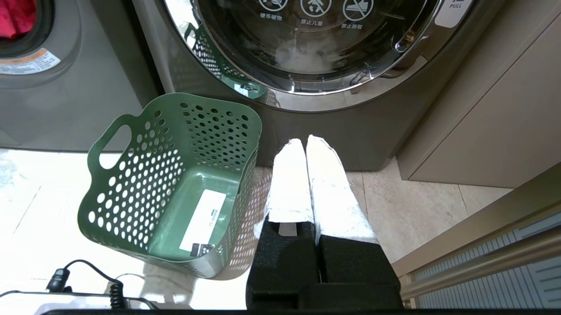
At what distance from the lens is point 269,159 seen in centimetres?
86.3

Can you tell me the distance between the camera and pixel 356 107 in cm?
66.5

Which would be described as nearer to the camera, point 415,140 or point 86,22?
point 86,22

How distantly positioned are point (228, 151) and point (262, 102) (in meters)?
0.21

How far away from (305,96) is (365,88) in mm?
129

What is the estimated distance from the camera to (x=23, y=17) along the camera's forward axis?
65.9 centimetres

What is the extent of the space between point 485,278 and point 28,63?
96.1 cm

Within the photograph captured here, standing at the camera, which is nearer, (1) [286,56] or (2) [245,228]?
(1) [286,56]

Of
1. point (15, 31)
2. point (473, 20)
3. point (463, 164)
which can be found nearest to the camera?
point (473, 20)

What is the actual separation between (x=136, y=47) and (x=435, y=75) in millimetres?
644

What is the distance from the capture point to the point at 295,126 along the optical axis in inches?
28.47

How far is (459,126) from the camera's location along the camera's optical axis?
68.7 cm

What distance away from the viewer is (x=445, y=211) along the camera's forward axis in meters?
0.88

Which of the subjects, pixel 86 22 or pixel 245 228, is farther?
pixel 245 228

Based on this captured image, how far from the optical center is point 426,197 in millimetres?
896

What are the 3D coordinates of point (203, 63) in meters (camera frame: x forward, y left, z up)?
(0.579, 0.159, 0.190)

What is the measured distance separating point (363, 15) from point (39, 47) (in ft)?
2.25

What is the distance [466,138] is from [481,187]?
1.054ft

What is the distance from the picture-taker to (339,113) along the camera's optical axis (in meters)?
0.68

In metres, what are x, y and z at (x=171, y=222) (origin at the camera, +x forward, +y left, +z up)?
(0.786, 0.305, -0.185)

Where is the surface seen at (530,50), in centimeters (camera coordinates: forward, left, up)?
(51.6, -45.7, 19.3)

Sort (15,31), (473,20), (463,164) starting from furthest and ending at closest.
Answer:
(463,164) > (15,31) > (473,20)

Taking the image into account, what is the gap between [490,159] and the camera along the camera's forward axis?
800 millimetres
